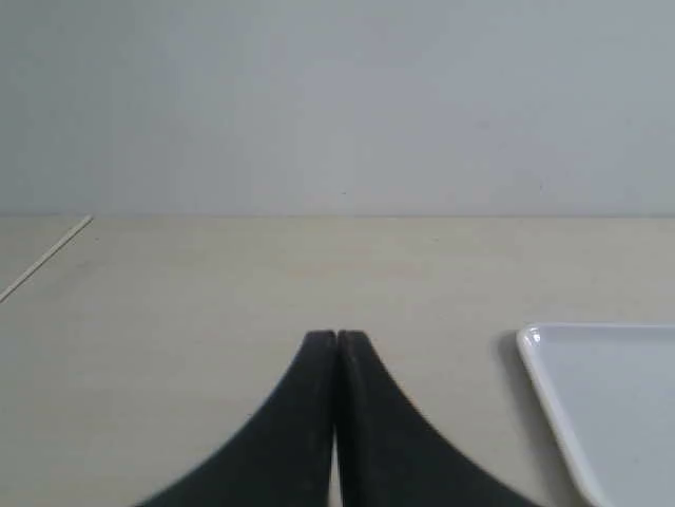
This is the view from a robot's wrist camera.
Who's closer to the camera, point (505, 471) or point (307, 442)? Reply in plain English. Point (307, 442) is nearer.
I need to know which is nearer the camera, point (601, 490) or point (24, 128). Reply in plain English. The closer one is point (601, 490).
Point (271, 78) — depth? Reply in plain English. I'd estimate 59.6 centimeters.
